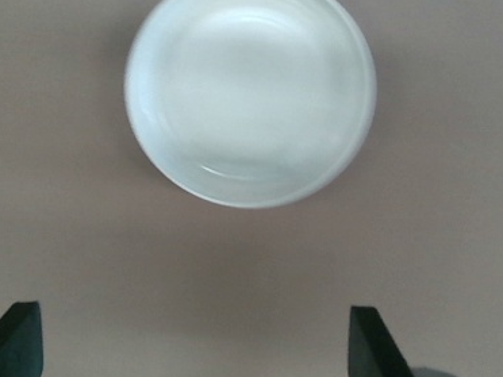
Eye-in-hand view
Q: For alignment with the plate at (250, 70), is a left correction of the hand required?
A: no
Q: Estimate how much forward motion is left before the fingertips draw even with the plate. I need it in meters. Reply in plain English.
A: Approx. 0.287 m.
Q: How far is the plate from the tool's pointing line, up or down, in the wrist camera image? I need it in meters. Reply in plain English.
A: Move 0.074 m up.
